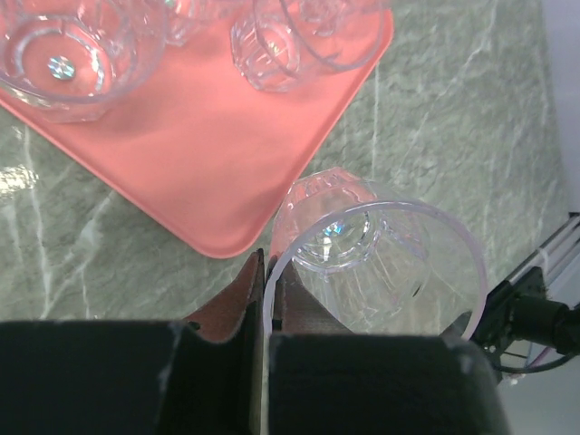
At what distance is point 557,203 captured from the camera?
60.7 centimetres

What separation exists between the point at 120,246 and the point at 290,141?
15.9cm

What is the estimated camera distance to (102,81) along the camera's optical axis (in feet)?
0.745

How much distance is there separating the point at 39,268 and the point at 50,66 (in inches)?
4.83

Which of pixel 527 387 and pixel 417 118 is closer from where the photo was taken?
pixel 417 118

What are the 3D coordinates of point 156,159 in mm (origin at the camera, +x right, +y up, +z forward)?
(-93, 42, 248)

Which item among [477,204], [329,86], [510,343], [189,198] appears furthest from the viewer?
[510,343]

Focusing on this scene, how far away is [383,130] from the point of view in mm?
371

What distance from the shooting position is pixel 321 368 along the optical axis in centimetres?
3.1

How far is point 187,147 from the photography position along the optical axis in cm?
25.9

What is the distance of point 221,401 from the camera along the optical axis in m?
0.057

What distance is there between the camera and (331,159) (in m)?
0.334

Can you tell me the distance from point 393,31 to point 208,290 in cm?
32.6

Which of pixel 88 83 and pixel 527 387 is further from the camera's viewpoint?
pixel 527 387

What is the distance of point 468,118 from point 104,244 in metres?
0.441

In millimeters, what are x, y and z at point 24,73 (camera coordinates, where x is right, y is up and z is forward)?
(-154, 85, 205)

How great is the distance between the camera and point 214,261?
0.903 ft

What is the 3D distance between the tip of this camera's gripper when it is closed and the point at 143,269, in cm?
13.8

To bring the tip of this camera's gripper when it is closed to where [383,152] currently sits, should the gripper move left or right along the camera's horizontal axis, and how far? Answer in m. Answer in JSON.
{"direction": "right", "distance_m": 0.106}

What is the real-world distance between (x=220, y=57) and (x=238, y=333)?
0.252 metres

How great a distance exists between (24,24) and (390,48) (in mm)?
319

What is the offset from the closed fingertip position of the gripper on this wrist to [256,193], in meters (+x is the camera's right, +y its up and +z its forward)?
(-0.021, 0.039, 0.140)

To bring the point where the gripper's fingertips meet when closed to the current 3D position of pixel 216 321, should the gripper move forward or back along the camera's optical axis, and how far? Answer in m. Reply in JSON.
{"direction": "back", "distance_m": 0.070}

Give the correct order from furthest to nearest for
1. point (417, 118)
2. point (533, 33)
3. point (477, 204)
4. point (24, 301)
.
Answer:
point (533, 33)
point (477, 204)
point (417, 118)
point (24, 301)

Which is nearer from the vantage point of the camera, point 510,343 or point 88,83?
point 88,83

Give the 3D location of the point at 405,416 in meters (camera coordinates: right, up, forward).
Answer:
(0.010, -0.016, 0.029)

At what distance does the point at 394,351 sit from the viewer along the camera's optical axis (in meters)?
0.032
